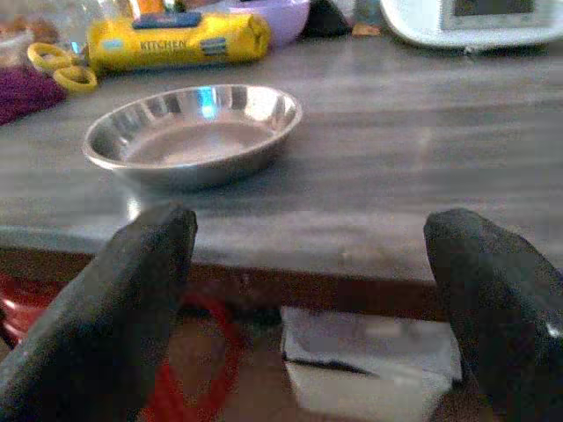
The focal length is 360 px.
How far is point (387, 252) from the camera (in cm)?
16.3
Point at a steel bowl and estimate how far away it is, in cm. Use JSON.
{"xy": [194, 132], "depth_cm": 29.5}
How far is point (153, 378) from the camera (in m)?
0.07
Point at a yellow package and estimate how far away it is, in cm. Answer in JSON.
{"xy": [171, 40], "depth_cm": 47.2}
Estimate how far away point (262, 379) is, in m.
0.86
